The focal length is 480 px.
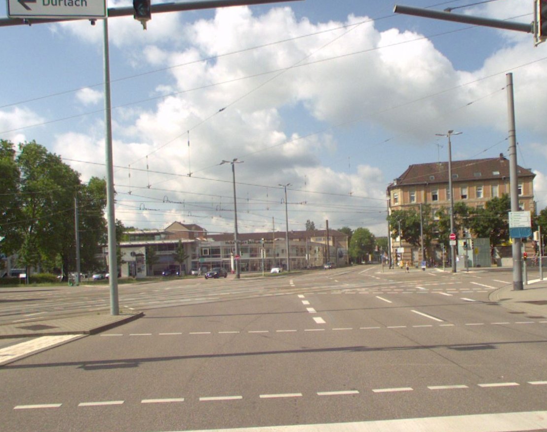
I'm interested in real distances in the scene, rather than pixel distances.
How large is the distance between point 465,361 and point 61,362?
259 inches

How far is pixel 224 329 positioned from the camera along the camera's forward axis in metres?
11.8

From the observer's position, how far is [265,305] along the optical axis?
720 inches

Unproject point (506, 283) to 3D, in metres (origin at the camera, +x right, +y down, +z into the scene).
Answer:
(14.03, 4.06, 28.66)

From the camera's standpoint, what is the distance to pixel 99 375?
264 inches

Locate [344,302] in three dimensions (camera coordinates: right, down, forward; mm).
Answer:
(2874, 3457, 19084)

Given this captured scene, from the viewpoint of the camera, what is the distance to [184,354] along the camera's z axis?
27.4 feet

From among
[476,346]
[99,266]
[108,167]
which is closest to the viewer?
[476,346]

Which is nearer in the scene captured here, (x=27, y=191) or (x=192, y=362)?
(x=192, y=362)

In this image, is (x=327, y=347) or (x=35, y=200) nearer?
(x=327, y=347)

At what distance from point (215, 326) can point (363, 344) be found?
4658 millimetres

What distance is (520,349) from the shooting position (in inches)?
329

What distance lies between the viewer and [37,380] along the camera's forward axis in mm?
6508

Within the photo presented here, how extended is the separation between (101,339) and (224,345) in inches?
119

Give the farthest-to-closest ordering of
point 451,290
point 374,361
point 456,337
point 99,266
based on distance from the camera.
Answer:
point 99,266 > point 451,290 > point 456,337 > point 374,361

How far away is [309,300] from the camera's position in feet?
65.7

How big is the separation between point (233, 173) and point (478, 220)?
44.6 m

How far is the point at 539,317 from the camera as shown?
1334 cm

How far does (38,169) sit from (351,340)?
66.6 meters

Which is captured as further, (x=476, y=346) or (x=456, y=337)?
(x=456, y=337)

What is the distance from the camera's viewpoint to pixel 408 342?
30.7ft

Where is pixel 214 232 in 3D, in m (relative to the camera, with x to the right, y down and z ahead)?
(-7.08, 2.03, 56.92)

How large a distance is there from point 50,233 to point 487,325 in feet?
218
